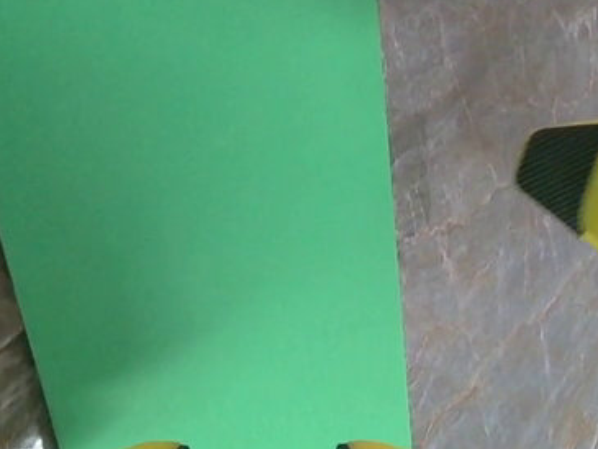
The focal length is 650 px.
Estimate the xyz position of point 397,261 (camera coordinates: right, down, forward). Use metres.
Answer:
(0.024, 0.009, 0.164)

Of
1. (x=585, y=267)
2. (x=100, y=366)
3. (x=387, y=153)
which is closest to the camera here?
(x=100, y=366)

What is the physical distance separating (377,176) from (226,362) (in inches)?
2.28

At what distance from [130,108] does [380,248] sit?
7.6 cm

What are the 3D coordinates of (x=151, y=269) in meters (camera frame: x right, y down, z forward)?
(-0.026, 0.008, 0.110)

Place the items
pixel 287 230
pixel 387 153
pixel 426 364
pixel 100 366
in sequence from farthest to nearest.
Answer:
1. pixel 426 364
2. pixel 387 153
3. pixel 287 230
4. pixel 100 366

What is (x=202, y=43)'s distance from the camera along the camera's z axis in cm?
11.3

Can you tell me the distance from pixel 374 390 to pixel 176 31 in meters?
0.10

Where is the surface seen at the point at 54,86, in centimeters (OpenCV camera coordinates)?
(-3.6, -2.1, 9.4)

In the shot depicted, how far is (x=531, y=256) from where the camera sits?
0.22m

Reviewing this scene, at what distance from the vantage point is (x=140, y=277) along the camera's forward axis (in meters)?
0.11

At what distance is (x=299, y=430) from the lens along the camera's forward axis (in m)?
0.14

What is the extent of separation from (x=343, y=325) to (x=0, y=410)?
0.08 m

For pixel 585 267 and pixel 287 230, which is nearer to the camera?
pixel 287 230

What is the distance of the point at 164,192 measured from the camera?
110 millimetres

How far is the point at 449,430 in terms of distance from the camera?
19.4 cm

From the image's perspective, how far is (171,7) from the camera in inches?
4.23

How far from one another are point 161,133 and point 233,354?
4.6 centimetres

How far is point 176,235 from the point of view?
0.371 ft

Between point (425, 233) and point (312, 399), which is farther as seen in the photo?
point (425, 233)

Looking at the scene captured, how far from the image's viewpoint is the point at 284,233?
13.3 cm

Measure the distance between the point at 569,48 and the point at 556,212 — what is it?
0.09 metres

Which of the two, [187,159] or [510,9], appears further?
[510,9]
